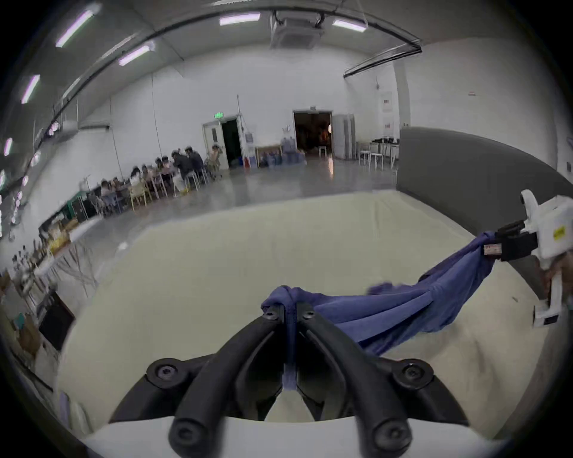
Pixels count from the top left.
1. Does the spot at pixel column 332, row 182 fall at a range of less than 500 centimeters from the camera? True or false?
true
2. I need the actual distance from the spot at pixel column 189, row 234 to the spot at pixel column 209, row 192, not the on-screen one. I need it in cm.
They're about 323.0 centimeters apart.
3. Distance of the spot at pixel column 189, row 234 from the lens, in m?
0.809 meters from the camera.
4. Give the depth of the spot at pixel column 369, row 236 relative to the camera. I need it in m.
Close to 0.641 meters.
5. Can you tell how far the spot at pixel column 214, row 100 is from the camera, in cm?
Depth: 475.2 centimeters.
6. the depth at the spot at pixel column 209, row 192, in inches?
143.2 inches, roughly.
